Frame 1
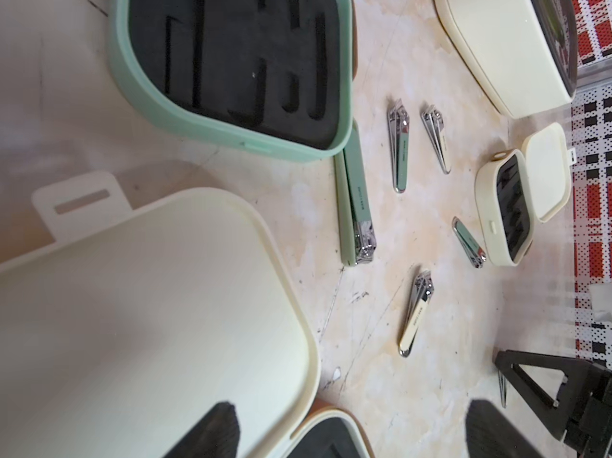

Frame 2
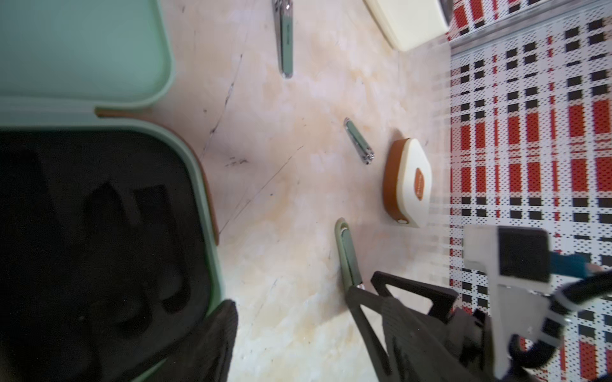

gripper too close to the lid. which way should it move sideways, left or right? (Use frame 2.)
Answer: right
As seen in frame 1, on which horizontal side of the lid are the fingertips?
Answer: left
